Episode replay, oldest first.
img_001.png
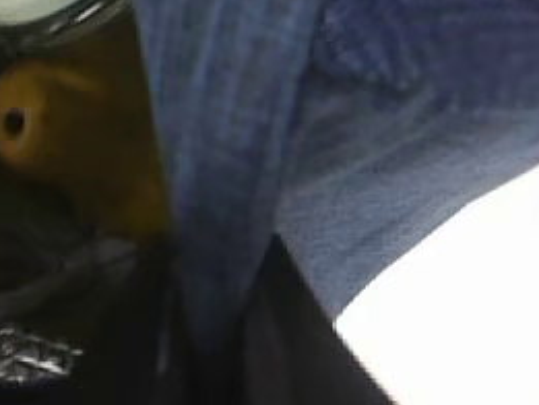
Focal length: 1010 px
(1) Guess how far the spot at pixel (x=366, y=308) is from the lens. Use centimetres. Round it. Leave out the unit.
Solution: 32
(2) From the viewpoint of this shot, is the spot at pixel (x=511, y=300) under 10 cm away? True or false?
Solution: False.
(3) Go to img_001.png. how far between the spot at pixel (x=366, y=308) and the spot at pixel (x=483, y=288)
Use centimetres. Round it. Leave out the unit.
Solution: 4
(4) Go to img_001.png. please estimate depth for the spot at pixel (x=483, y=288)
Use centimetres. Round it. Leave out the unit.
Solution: 31
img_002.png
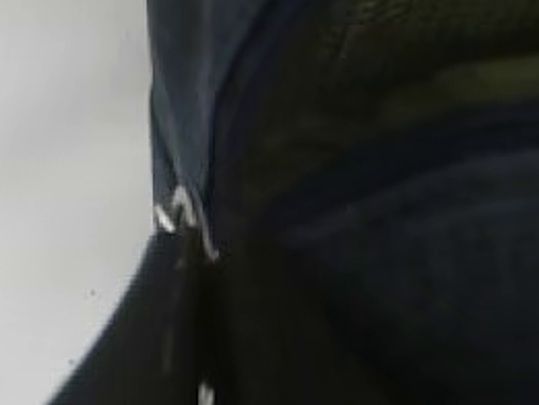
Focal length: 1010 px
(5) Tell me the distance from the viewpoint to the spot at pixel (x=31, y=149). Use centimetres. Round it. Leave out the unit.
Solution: 30
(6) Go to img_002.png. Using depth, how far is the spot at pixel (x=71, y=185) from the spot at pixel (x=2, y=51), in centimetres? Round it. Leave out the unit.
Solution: 5
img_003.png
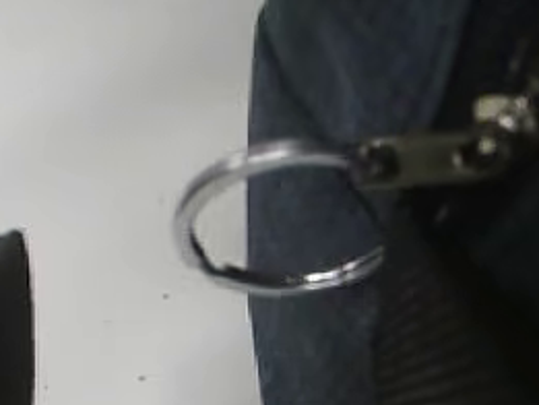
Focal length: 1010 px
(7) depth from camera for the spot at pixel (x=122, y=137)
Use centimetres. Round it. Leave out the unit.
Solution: 26
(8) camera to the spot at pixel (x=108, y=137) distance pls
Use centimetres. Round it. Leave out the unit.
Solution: 26
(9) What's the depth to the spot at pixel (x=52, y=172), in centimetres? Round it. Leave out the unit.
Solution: 25
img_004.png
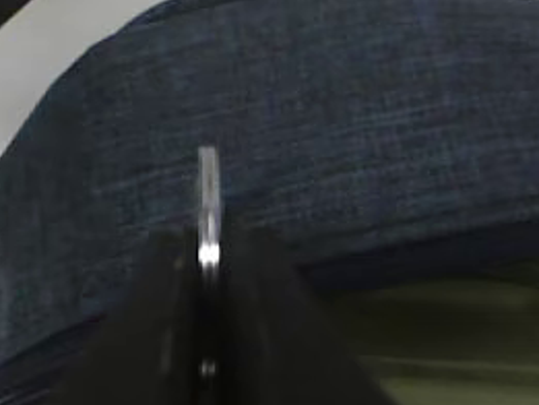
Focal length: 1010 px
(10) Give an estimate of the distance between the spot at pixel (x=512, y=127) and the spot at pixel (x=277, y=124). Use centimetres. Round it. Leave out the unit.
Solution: 4
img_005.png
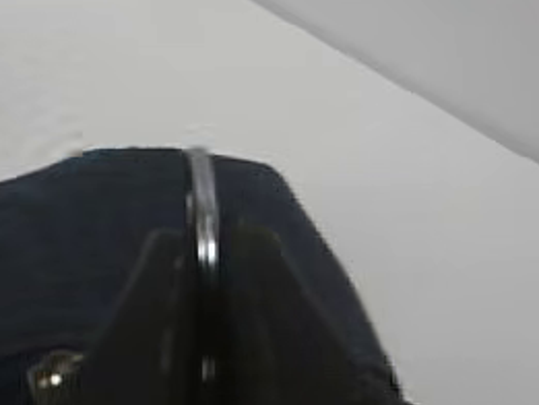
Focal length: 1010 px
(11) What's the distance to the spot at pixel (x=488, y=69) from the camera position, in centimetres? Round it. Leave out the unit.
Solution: 49
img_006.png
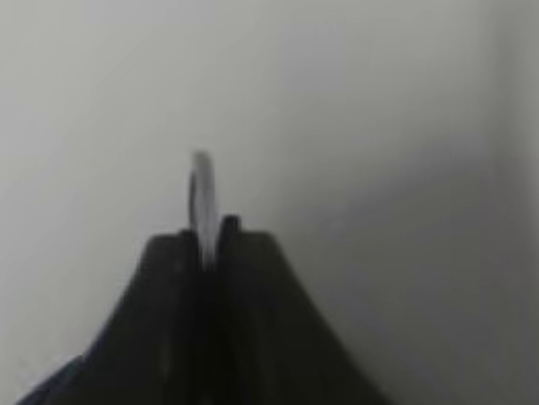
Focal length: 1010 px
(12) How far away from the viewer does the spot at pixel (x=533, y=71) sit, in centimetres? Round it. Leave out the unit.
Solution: 23
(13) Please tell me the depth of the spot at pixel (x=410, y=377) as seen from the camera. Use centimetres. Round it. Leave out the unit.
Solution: 25
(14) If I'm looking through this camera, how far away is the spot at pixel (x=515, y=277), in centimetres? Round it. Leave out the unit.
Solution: 23
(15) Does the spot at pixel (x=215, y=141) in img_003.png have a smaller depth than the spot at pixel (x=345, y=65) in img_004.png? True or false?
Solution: False.
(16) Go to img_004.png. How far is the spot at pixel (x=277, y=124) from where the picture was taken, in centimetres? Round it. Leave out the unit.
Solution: 18
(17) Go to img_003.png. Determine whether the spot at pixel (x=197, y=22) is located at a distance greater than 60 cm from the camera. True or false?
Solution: False.
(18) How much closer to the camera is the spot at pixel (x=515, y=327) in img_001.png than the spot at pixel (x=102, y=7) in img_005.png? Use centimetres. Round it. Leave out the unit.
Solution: 21
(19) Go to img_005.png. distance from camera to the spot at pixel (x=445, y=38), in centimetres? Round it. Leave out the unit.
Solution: 50
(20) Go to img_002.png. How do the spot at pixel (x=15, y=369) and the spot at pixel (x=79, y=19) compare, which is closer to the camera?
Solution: spot at pixel (x=15, y=369)
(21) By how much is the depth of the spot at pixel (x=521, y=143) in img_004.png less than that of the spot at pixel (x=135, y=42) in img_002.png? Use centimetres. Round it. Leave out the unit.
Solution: 13
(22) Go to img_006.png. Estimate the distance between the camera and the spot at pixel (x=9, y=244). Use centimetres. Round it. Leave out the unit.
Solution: 34
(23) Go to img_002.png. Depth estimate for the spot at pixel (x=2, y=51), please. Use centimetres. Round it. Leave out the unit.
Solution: 31
